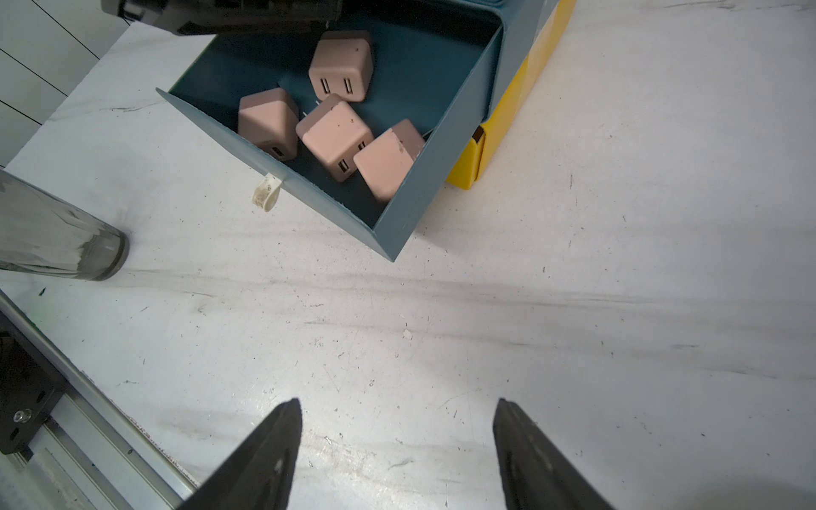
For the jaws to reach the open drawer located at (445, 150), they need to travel 27 millimetres right, 64 millimetres up and 117 millimetres forward.
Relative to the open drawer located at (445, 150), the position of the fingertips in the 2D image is lower.
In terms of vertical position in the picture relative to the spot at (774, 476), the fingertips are further up.
